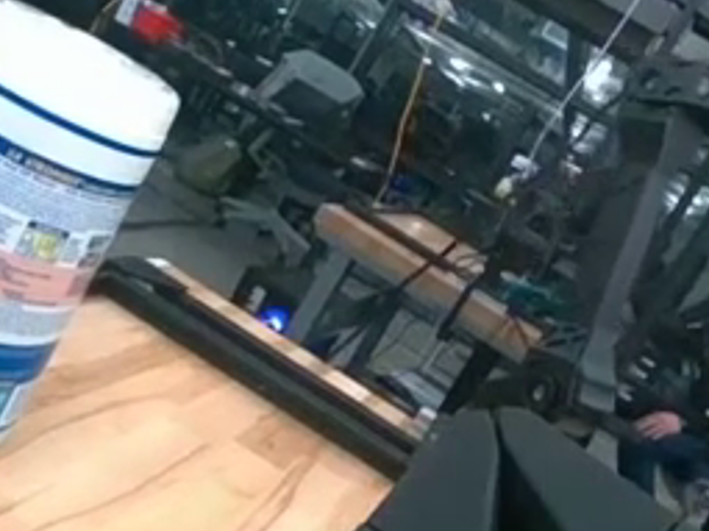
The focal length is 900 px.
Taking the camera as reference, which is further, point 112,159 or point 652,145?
point 652,145

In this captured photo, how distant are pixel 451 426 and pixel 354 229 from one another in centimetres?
207.0

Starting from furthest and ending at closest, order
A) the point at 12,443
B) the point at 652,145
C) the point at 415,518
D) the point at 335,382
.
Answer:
1. the point at 335,382
2. the point at 652,145
3. the point at 12,443
4. the point at 415,518

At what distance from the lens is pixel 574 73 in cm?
410.3

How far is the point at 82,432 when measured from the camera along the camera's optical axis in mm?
557

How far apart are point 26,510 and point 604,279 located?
0.470 meters

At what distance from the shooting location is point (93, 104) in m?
0.408

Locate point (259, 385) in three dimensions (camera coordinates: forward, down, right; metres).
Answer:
(0.781, 0.103, -0.080)

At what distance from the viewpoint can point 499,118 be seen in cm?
415.6

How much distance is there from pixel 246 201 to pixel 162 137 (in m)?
3.875

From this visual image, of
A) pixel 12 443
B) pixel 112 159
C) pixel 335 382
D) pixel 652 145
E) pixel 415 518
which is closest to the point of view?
pixel 415 518

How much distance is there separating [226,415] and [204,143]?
3765mm

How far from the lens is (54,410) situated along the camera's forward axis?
0.566 m

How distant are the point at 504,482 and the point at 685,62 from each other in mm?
718

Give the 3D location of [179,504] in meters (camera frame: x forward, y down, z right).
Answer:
(0.537, 0.141, -0.102)

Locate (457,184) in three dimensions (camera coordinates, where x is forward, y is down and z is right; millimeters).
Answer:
(4211, -378, 488)

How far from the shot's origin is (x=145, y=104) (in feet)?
1.410

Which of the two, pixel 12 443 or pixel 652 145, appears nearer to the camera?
pixel 12 443

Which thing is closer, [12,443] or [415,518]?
[415,518]

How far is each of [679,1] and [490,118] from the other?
999 mm

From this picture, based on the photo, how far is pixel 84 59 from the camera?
16.26 inches

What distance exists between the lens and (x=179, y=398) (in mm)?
677

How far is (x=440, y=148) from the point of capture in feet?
13.837
